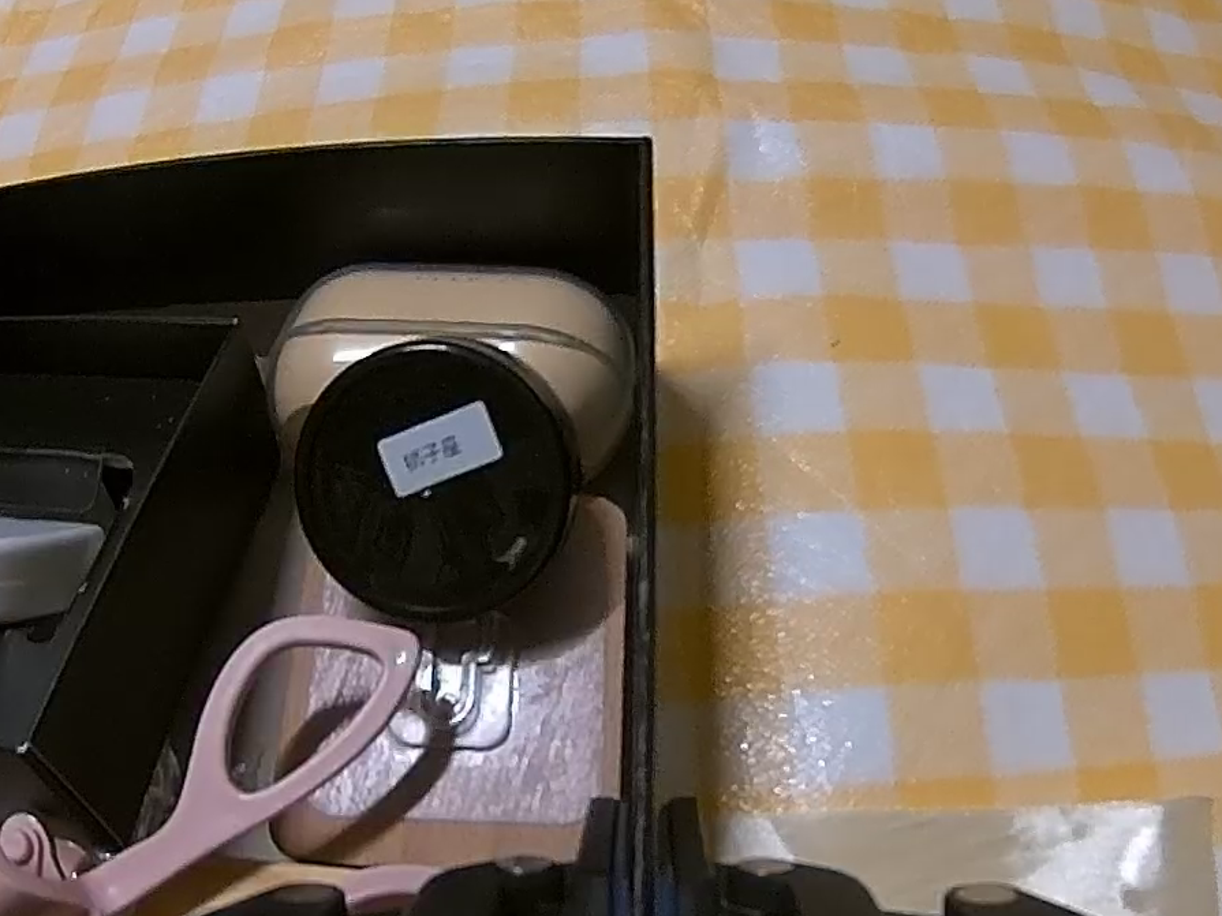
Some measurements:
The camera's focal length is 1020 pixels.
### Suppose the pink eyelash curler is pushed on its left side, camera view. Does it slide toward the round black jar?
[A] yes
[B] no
[A] yes

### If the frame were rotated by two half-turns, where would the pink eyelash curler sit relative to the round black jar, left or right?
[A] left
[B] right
[A] left

